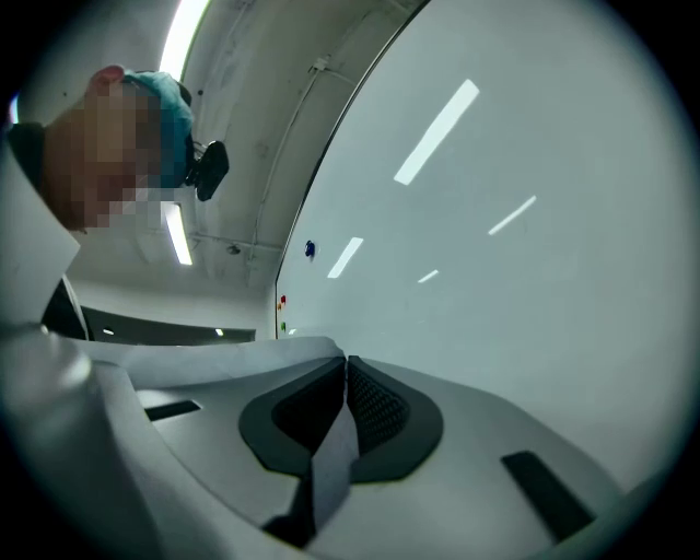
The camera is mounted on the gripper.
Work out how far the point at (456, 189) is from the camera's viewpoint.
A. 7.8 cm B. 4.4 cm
A.
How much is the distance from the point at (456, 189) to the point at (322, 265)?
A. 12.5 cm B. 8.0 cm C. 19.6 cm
C.
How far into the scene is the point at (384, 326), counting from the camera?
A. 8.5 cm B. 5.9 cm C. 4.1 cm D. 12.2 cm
D.
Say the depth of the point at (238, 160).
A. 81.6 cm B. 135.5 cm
B.
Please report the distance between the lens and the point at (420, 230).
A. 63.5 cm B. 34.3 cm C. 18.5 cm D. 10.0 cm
D.
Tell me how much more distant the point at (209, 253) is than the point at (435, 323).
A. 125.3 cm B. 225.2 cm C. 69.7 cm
B.
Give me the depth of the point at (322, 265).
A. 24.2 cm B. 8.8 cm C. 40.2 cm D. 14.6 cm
A.
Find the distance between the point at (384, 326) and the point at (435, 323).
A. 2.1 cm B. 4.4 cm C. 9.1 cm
B.
